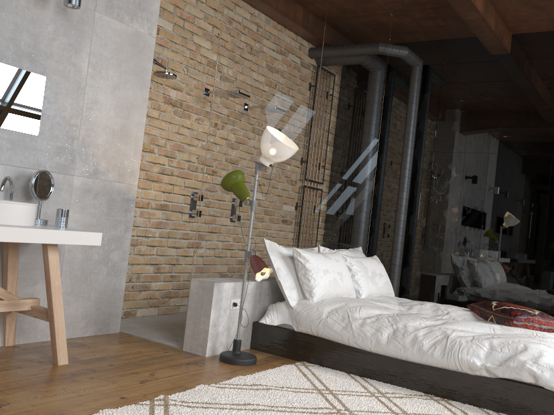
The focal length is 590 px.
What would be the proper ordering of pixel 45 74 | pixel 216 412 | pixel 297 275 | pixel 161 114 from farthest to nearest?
1. pixel 161 114
2. pixel 297 275
3. pixel 45 74
4. pixel 216 412

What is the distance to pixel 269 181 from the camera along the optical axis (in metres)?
4.79

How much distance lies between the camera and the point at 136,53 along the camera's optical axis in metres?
4.34

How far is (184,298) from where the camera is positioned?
18.5 ft

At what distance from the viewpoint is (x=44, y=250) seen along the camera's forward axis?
131 inches

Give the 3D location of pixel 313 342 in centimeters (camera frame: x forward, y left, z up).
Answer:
(410, -25, -93)

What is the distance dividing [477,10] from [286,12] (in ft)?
6.50

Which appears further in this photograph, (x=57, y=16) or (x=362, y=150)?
(x=362, y=150)

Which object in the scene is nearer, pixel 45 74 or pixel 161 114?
pixel 45 74

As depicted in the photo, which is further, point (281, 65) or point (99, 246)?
point (281, 65)

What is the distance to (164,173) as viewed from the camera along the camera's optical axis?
5.27 meters

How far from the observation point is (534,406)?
10.9ft

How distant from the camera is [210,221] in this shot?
4.22m

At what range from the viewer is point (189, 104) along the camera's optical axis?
18.0ft

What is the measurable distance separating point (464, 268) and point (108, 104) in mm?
4439

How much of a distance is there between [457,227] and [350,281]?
2604 millimetres

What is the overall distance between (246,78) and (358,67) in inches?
74.3

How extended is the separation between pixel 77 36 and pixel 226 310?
2093 millimetres

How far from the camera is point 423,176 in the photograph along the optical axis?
280 inches

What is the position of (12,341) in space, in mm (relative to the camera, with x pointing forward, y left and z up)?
(3672, 1632, -824)

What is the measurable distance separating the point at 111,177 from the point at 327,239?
227cm

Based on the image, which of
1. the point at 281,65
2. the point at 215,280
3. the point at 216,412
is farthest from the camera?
the point at 281,65

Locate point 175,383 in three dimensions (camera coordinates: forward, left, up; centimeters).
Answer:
(327, 56, -97)
